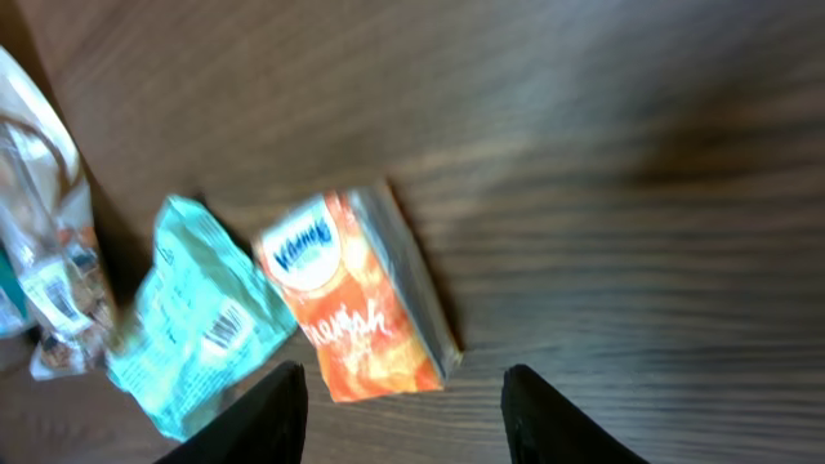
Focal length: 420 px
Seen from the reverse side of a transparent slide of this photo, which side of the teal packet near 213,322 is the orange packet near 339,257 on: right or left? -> left
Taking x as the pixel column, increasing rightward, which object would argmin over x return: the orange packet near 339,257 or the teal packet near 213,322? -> the teal packet
